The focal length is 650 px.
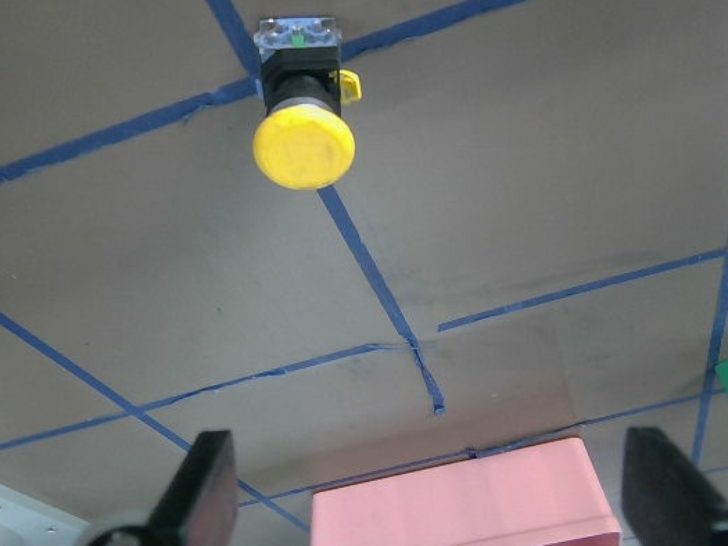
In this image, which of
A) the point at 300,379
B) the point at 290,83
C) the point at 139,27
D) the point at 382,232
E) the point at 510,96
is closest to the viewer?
the point at 290,83

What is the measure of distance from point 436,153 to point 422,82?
4.7 cm

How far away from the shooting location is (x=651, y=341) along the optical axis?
0.521 meters

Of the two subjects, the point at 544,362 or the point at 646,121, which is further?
the point at 544,362

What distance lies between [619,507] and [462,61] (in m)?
0.722

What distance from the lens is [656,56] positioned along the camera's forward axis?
308 millimetres

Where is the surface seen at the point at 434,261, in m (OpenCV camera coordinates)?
(0.046, -0.008, 0.422)

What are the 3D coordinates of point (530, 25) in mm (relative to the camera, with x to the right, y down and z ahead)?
(75, -112, 291)

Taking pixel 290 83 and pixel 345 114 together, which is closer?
pixel 290 83

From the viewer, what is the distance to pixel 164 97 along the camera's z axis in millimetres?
310

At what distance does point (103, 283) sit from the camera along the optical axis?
1.371ft

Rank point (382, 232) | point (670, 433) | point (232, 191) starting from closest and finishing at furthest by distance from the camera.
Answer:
point (232, 191), point (382, 232), point (670, 433)

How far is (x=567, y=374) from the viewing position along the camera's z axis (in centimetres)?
55.7

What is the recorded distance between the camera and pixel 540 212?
39.1 centimetres

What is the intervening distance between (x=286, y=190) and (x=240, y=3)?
0.369ft

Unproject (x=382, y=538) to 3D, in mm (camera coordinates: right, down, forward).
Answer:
(18, 267, 650)

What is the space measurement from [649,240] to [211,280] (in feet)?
0.939

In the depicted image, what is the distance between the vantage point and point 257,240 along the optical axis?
394 millimetres

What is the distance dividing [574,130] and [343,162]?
0.156m

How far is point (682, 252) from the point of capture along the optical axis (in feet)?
1.417

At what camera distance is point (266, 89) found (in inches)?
10.35

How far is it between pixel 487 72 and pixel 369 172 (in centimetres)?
8.4

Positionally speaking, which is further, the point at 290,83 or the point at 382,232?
the point at 382,232
